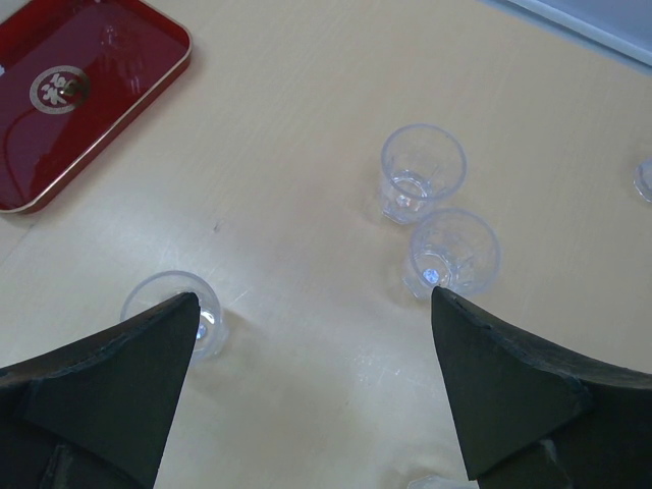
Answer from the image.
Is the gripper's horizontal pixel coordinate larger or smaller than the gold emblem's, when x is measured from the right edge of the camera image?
smaller
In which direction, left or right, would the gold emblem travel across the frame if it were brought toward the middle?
right
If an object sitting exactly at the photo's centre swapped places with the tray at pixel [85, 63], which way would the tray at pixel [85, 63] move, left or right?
right
